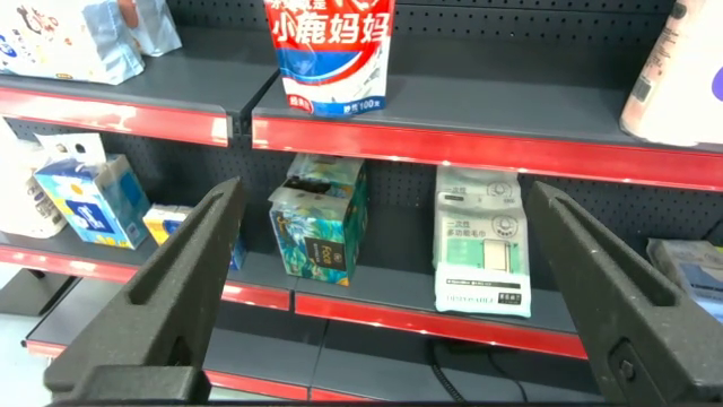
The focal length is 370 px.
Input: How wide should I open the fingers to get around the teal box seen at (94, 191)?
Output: Probably around 17 cm.
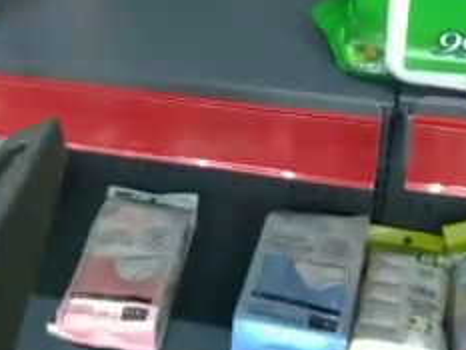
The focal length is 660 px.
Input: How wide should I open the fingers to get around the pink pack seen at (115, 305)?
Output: Probably around 12 cm.
